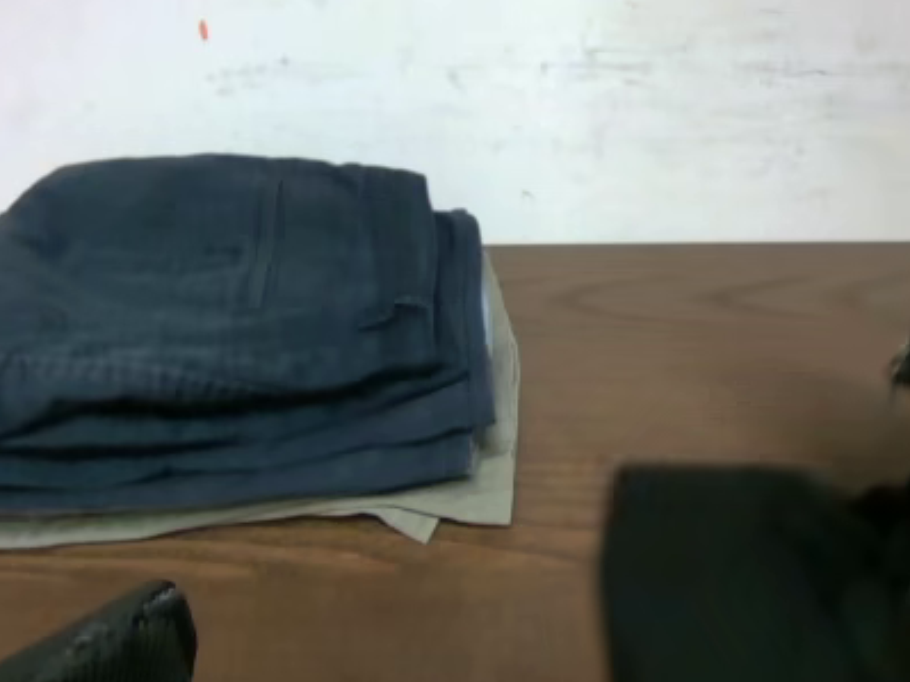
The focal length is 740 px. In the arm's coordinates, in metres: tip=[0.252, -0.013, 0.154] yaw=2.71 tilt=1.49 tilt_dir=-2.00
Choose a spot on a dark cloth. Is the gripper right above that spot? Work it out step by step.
Dark cloth: pixel (751, 580)
Where the gripper would land: below the image
Error right in the image ≈ 0.092 m
Error up in the image ≈ 0.154 m
Image right, in the arm's axes = (cos(yaw), sin(yaw)) = (cos(2.71), sin(2.71)) = (-0.908, 0.418)
Image up, in the arm's axes = (-sin(yaw), cos(yaw)) = (-0.418, -0.908)
Move = error right · image right + error up · image up = 0.092 · (-0.908, 0.418) + 0.154 · (-0.418, -0.908) = (-0.148, -0.101) m
New position = tip + move = (0.252, -0.013) + (-0.148, -0.101) = (0.104, -0.114) m
Length of the move = √((-0.148)² + (-0.101)²) = 0.179 m
Lined up (within 0.02 m)? 0.179 ≥ 0.02, so no
